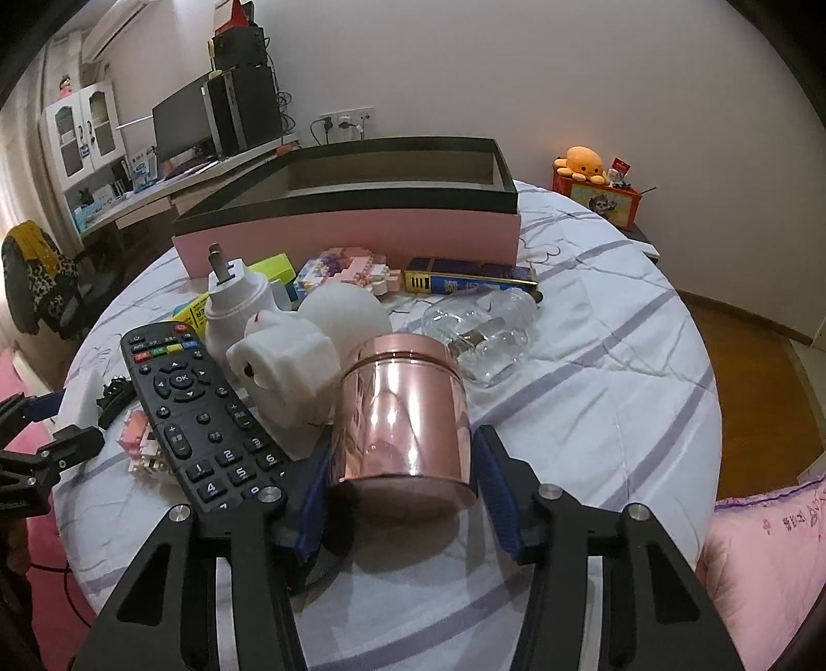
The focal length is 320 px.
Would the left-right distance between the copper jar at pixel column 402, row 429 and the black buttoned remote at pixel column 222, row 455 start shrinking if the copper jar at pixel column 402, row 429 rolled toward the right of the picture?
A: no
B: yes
A
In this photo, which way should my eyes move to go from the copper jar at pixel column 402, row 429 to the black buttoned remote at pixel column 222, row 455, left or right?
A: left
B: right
A
